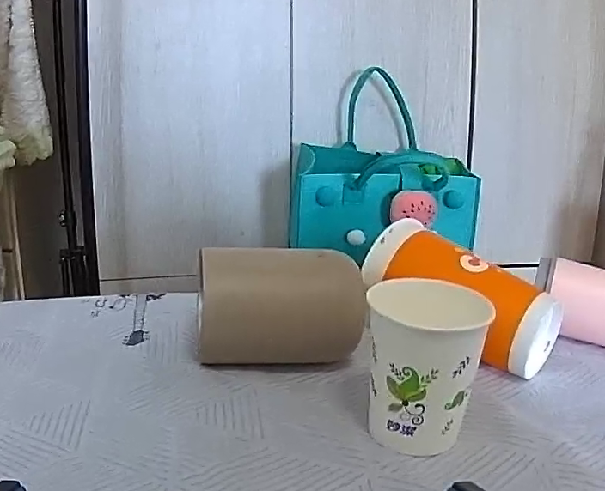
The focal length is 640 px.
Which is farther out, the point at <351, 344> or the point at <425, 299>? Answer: Ranking the point at <351, 344> and the point at <425, 299> by depth, the farther comes out as the point at <351, 344>.
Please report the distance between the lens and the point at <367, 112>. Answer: Looking through the camera, the point at <367, 112> is about 114.0 centimetres away.
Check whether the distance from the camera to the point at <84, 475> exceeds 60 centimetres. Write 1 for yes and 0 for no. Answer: 0
